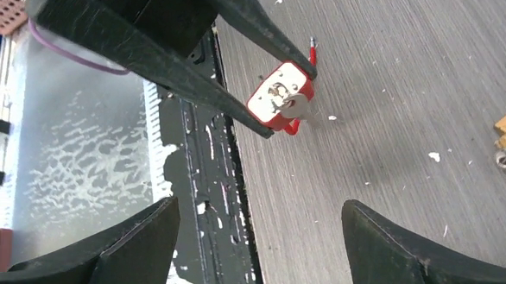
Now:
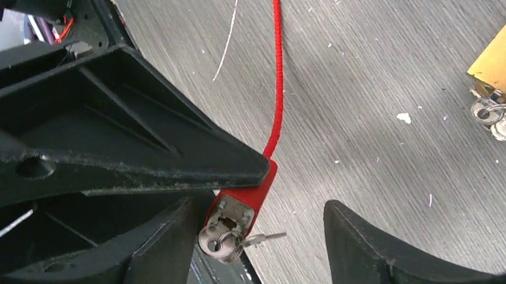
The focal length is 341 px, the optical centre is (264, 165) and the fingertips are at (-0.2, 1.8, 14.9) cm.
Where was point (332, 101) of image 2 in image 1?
[375, 133]
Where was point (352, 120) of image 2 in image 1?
[389, 151]
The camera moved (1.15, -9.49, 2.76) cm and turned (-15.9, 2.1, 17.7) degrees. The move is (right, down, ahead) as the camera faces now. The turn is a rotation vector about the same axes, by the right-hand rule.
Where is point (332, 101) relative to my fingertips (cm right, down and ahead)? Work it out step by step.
Match in image 1: (375, 133)
Lens distortion: small
Corrected for the turn = (375, 133) rotated by (15.9, -2.1, -17.7) degrees = (339, 1)
Disparity in y = 1 - 101 = -100 px
Pixels from centre = 1 - 165 = -164 px
Depth = (focal length × move down - pixels from centre × move ahead) / disparity = (341 × (-9.49) - (-164) × 2.76) / (-100) = (-3236.09 - (-452.64)) / (-100) = -2783.45 / (-100) = 27.8 cm
Right of the camera = (x - centre x) × depth / focal length = (332 - 264) × 27.8 / 341 = 5.5 cm
Down from the camera = (y - centre y) × depth / focal length = (101 - 165) × 27.8 / 341 = -5.2 cm
Offset = (right, down, depth) - fingertips = (5.5, -5.2, 27.8) - (-0.2, 1.8, 14.9) = (5.7, -7.0, 12.9) cm
Between the fingers? no
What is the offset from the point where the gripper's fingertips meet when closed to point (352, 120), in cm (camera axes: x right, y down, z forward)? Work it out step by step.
Match in image 1: (389, 151)
Lens distortion: small
Corrected for the turn = (389, 151) rotated by (15.9, -2.1, -17.7) degrees = (357, 16)
Disparity in y = 16 - 120 = -104 px
Pixels from centre = 16 - 165 = -149 px
Depth = (focal length × move down - pixels from centre × move ahead) / disparity = (341 × (-9.49) - (-149) × 2.76) / (-104) = (-3236.09 - (-411.24)) / (-104) = -2824.85 / (-104) = 27.2 cm
Right of the camera = (x - centre x) × depth / focal length = (352 - 264) × 27.2 / 341 = 7.0 cm
Down from the camera = (y - centre y) × depth / focal length = (120 - 165) × 27.2 / 341 = -3.6 cm
Offset = (right, down, depth) - fingertips = (7.0, -3.6, 27.2) - (-0.2, 1.8, 14.9) = (7.2, -5.4, 12.3) cm
Between the fingers? no
